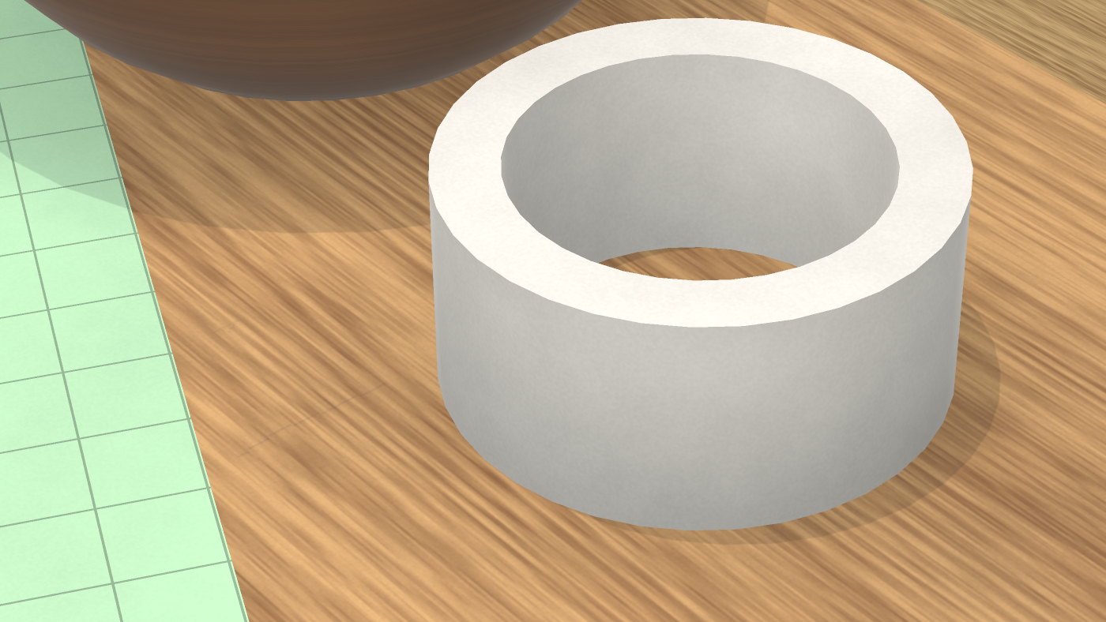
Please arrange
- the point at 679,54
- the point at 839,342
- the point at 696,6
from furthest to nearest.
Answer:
1. the point at 696,6
2. the point at 679,54
3. the point at 839,342

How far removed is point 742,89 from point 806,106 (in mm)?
14

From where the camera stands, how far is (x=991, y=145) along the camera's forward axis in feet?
2.148

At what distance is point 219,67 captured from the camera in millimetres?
627

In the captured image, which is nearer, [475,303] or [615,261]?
[475,303]

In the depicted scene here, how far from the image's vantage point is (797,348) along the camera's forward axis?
53.2 cm

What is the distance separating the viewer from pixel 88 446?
1.890 ft

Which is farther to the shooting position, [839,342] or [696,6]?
[696,6]

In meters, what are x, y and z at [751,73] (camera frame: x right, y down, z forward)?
(0.040, -0.048, 0.597)

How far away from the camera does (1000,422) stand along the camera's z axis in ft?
1.899

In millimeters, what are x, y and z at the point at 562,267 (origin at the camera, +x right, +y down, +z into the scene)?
(2, -8, 540)

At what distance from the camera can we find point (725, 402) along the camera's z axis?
1.760 ft

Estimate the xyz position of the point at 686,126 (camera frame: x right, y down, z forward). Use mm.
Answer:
(27, -38, 607)

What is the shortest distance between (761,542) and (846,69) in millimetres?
101

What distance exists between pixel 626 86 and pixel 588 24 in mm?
101

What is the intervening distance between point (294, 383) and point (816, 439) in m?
0.110

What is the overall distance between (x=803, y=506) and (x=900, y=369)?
32mm

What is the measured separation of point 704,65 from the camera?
59.9cm

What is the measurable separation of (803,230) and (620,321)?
0.096 meters

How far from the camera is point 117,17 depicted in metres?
0.617

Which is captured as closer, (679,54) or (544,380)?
(544,380)

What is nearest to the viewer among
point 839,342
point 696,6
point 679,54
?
point 839,342

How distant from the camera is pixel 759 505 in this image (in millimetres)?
552
